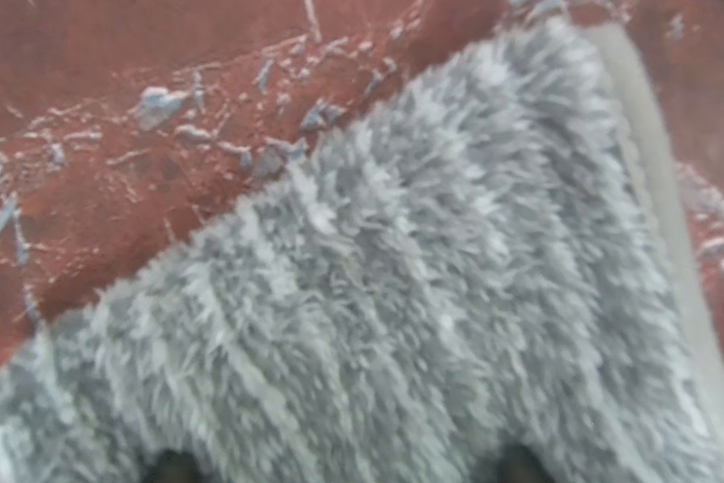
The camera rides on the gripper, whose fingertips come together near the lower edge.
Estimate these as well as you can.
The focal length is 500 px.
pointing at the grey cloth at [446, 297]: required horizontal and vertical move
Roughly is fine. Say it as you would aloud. Nineteen millimetres to the right, twenty-eight millimetres up.
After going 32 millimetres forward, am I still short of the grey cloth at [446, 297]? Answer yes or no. No.
